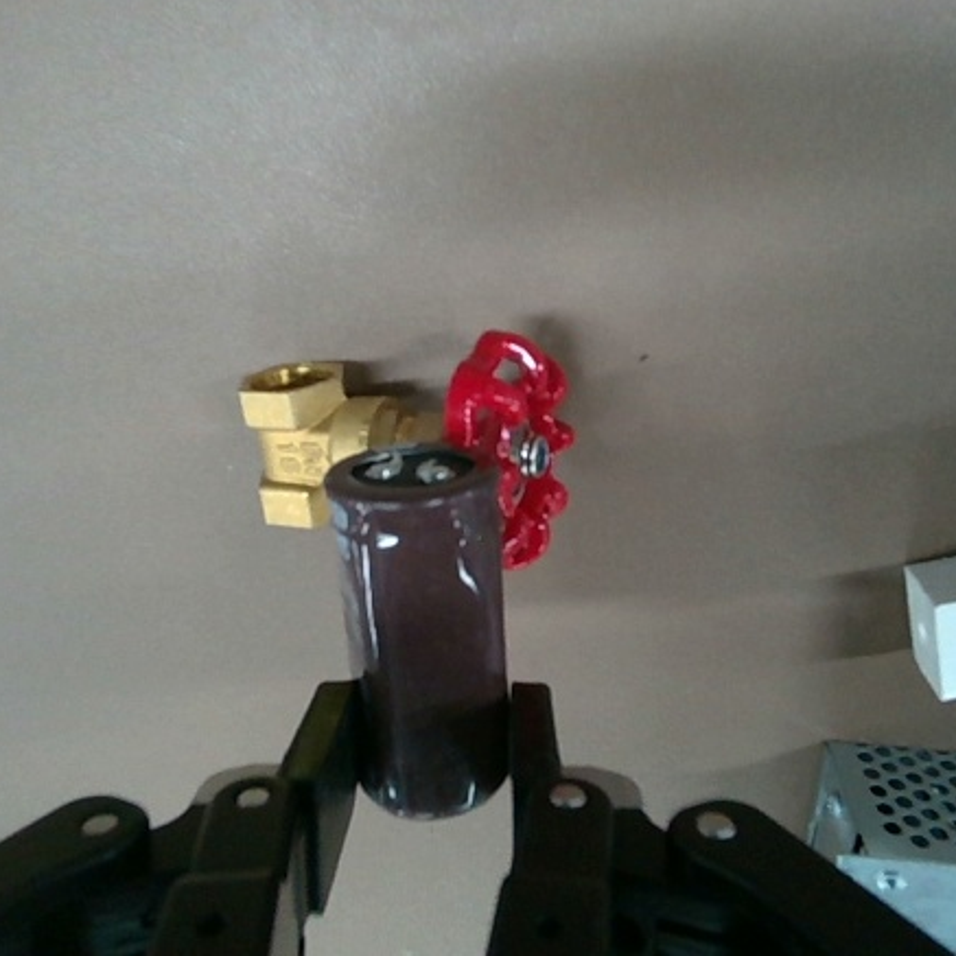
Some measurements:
**Question:** What's the real length of the dark brown capacitor, longest dimension (cm)?
**Answer:** 6.7 cm.

**Question:** I'd like to know the width of the dark brown capacitor. I need it in cm.
**Answer:** 2.7 cm.

**Question:** camera to the dark brown capacitor distance pls
I need it in cm.
**Answer:** 14.2 cm.

